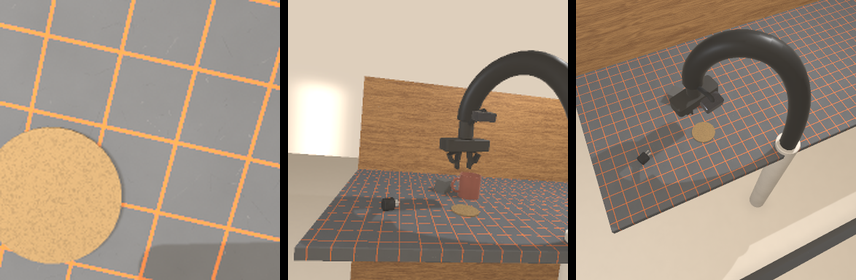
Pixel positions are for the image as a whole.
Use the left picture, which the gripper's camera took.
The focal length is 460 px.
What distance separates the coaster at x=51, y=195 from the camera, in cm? Approximately 27.7cm
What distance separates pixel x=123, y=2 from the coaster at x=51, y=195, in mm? Approximately 122mm
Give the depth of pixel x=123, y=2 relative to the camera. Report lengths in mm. Approximately 271mm
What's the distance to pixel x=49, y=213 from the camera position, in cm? Approximately 27.8cm
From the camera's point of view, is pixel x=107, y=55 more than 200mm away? Yes
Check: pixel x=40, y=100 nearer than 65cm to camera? Yes
